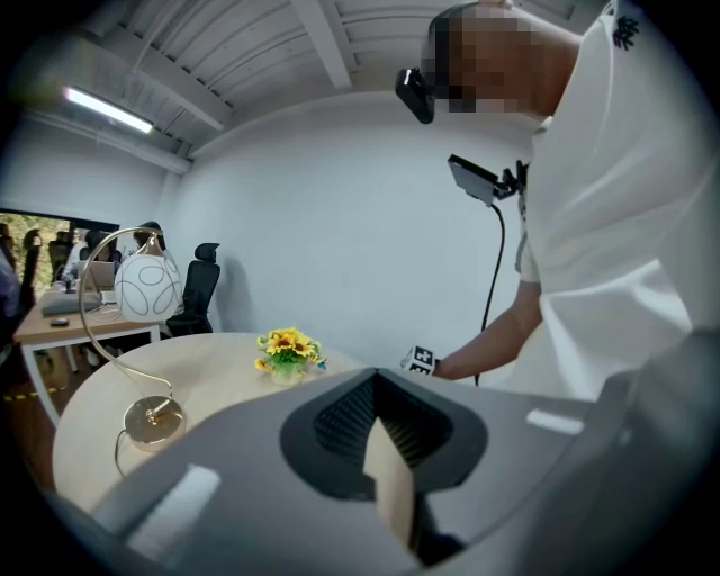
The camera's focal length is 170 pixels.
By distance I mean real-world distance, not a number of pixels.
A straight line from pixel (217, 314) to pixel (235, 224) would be eight hundred eighty millimetres long.
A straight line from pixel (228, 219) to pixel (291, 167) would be seven hundred ninety-three millimetres long.
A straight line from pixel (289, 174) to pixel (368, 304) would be one thousand one hundred fifty-nine millimetres long.
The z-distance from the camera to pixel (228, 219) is one thousand three hundred six millimetres.
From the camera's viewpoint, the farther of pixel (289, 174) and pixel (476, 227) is pixel (289, 174).
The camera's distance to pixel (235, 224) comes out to one thousand two hundred eighty millimetres.
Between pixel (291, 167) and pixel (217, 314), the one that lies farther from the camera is pixel (217, 314).
